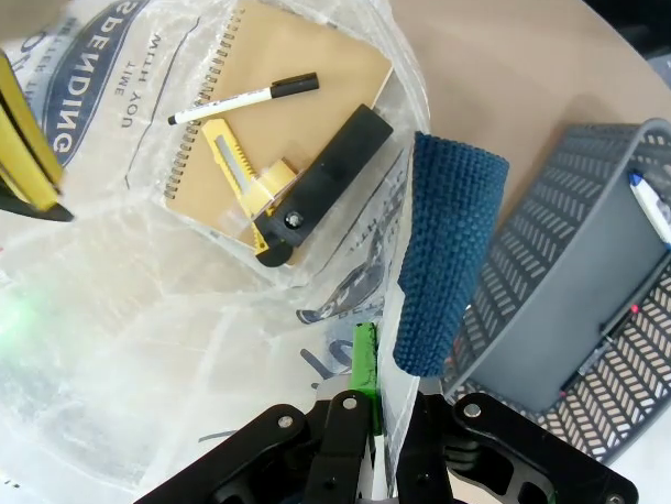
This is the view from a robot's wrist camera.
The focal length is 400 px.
<question>I'd like the distance from the camera to the yellow utility knife at x=234, y=157. A rough figure will do.</question>
<answer>That's 34 centimetres.</answer>
<question>I'd like the distance from the camera to the spot at x=353, y=433. A rough figure will do.</question>
<answer>That's 9 centimetres.</answer>
<question>I'd like the distance from the camera to the spot at x=609, y=52. A rough figure will do.</question>
<answer>That's 28 centimetres.</answer>
<question>I'd like the distance from the camera to the black cap at x=295, y=85. A rough figure will do.</question>
<answer>That's 31 centimetres.</answer>
<question>I'd like the distance from the camera to the brown spiral notebook at x=285, y=110. A rough figure will do.</question>
<answer>That's 33 centimetres.</answer>
<question>I'd like the distance from the camera to the spot at x=557, y=130. A rough figure will do.</question>
<answer>That's 32 centimetres.</answer>
